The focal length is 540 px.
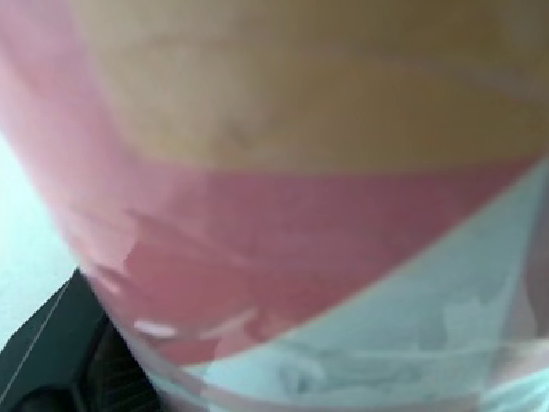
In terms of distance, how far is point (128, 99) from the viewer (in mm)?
48

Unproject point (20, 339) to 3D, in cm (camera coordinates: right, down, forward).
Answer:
(-3.0, 1.6, 6.9)

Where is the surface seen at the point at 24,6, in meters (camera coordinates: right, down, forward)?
(-0.022, -0.018, 0.049)

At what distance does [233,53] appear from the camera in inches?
1.66

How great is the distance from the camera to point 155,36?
0.144ft

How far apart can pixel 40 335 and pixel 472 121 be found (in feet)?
0.182

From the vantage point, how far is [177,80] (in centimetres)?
4.5

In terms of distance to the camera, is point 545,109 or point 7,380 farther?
point 7,380

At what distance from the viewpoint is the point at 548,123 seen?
0.143ft

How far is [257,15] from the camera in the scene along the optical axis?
4.0 cm

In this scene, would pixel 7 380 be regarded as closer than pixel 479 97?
No

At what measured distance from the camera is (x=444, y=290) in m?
0.050

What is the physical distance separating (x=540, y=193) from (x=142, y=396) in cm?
5.6

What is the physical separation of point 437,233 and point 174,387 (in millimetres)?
39

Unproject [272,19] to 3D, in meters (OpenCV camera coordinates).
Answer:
(0.000, -0.014, 0.040)

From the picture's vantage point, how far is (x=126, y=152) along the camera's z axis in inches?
2.01

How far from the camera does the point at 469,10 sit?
38 millimetres
